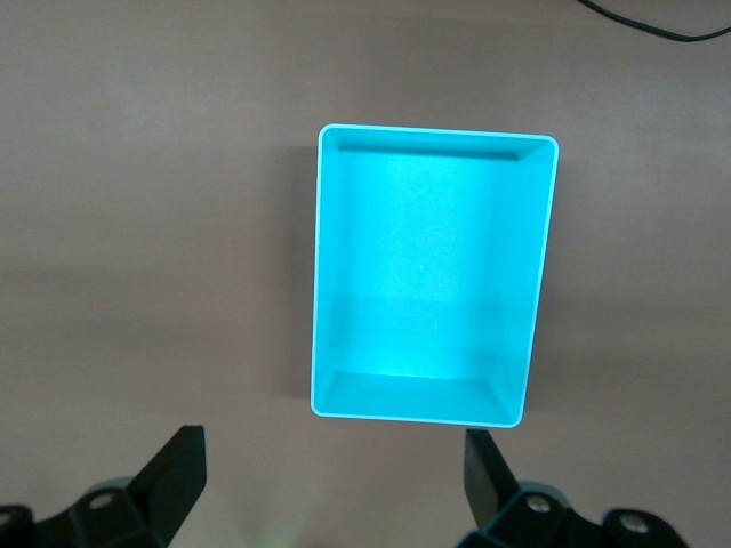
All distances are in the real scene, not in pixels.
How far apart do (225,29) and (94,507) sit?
21.38 inches

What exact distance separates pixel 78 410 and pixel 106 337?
11.9cm

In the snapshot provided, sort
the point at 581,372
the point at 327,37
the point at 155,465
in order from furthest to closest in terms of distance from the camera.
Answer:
the point at 581,372, the point at 327,37, the point at 155,465

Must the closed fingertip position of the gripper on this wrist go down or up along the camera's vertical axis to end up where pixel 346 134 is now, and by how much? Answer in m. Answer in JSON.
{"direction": "up", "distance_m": 0.208}

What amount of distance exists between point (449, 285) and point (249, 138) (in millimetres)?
305

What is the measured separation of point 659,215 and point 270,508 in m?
0.645

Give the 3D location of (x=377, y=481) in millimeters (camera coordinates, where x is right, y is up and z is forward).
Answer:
(13, -284, 608)

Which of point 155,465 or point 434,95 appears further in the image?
point 434,95

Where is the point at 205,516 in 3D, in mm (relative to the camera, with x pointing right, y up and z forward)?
(-234, -346, 629)

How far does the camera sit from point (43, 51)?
1.711 ft

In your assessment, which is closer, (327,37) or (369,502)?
(327,37)

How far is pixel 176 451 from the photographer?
12.9 cm

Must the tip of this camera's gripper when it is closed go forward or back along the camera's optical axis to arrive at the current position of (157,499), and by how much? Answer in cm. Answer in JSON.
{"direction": "back", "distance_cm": 4.8}

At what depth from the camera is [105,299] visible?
57.5 cm

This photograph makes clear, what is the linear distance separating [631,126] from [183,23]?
53.9 cm

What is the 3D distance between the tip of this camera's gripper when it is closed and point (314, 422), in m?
0.457

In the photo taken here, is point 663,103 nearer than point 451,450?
Yes

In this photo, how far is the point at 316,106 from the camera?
524mm

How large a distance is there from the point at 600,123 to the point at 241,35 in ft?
1.423

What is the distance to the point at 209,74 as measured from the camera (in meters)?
0.521

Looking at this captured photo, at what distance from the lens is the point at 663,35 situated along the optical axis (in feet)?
1.634

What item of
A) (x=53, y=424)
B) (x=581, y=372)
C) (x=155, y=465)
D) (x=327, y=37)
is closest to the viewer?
(x=155, y=465)

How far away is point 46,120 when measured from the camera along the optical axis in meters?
0.536

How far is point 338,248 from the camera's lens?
55.4 centimetres

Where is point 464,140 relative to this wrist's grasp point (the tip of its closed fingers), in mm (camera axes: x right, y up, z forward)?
(112, 202, 300)

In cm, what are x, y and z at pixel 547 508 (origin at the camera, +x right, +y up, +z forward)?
(4.1, -5.4, 10.1)

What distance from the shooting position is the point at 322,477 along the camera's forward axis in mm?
610
